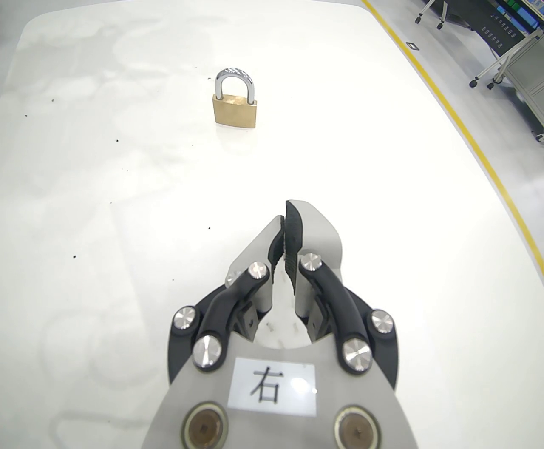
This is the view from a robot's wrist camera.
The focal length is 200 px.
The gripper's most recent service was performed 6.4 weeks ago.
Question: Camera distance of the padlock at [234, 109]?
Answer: 8.1 in

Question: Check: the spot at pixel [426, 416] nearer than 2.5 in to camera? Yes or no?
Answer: no

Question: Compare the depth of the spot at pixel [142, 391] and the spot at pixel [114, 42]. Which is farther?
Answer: the spot at pixel [114, 42]

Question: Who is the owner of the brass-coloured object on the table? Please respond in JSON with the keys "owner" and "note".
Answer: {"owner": null, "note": "The owner cannot be determined from the photo."}

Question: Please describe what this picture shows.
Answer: The picture shows a robotic gripper with a labelled base above a white table, on which a brass-coloured padlock with a silver shackle is standing.

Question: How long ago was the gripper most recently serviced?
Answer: The gripper was most recently serviced 6.4 weeks ago.

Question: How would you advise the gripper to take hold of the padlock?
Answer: Grip the body firmly by its sides.

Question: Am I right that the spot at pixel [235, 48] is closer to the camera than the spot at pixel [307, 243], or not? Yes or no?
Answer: no

